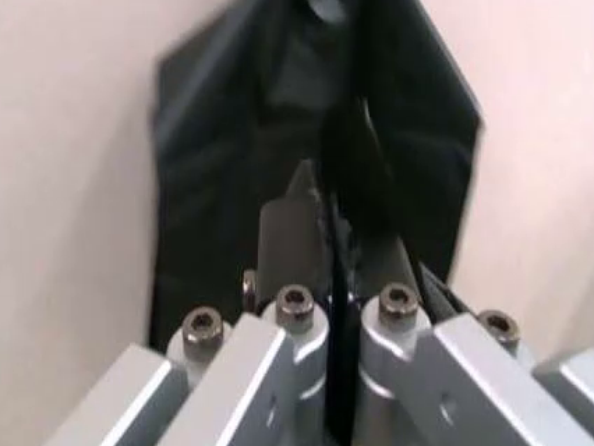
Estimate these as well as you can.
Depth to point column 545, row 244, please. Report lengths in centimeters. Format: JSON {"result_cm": 62.3}
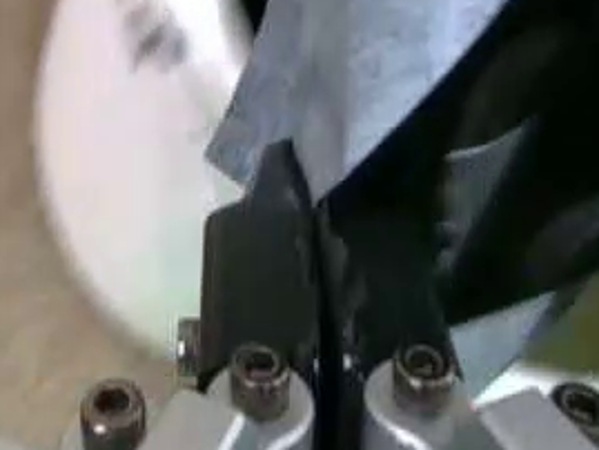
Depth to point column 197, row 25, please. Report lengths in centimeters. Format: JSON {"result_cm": 16.2}
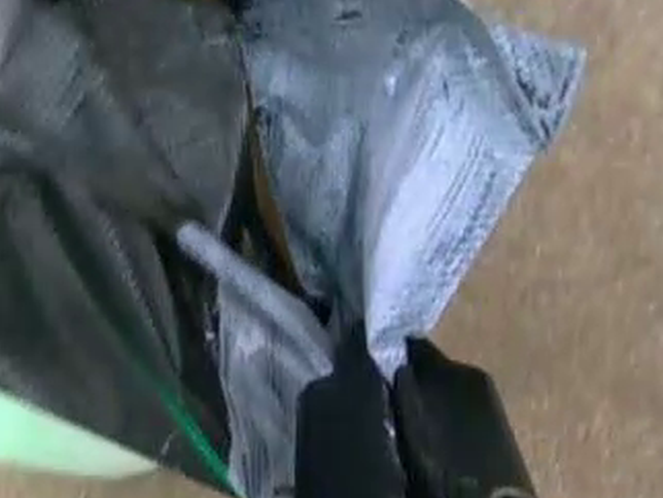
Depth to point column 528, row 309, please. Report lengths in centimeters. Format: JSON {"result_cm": 36.9}
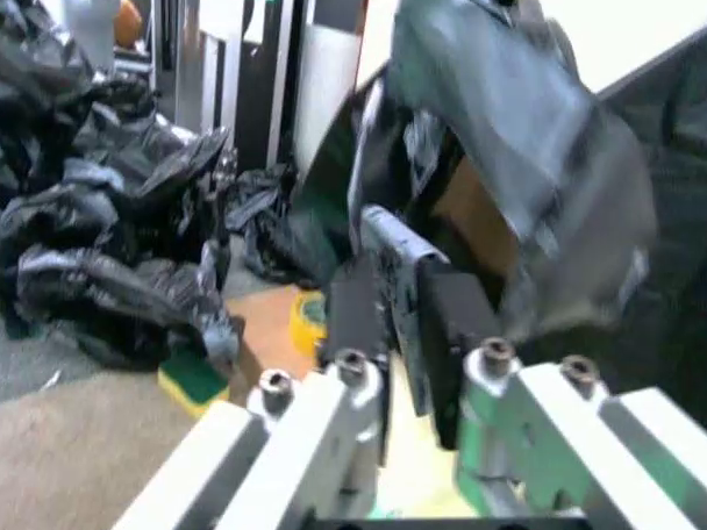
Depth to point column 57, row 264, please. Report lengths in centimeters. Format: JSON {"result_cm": 55.6}
